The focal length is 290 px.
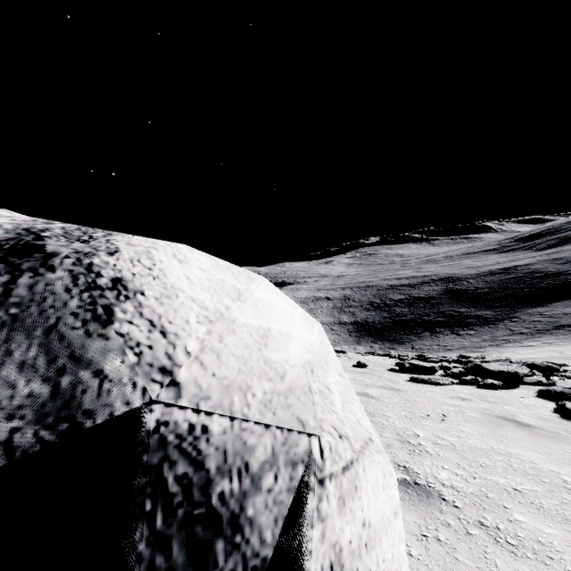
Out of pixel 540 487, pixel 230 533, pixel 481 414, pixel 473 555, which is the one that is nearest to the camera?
pixel 230 533

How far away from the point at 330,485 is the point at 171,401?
84cm

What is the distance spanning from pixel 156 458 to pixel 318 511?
2.39 feet

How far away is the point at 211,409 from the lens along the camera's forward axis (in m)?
1.23

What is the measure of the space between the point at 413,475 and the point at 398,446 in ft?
2.10

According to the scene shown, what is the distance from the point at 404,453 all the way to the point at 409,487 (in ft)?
2.25

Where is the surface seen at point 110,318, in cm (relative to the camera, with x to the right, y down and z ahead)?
(-83, 15, 135)

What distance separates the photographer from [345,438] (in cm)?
155

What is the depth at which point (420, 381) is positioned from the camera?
24.2ft

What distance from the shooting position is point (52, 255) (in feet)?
5.00

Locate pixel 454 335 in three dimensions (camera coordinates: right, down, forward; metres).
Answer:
(32.55, 9.71, 54.97)

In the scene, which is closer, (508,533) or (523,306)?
(508,533)

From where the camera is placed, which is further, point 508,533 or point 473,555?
point 508,533

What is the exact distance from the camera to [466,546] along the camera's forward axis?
1.87 meters

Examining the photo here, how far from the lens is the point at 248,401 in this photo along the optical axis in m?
1.35

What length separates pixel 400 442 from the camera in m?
3.44

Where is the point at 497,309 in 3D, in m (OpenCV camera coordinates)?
(45.99, 5.13, 61.97)

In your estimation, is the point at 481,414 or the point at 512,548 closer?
the point at 512,548

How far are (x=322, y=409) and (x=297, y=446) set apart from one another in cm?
29

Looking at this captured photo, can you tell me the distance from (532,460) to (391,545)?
276 centimetres

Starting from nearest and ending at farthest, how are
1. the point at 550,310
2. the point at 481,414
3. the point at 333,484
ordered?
the point at 333,484 < the point at 481,414 < the point at 550,310

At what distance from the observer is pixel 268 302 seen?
2.06 m

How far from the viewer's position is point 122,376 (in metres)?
1.18
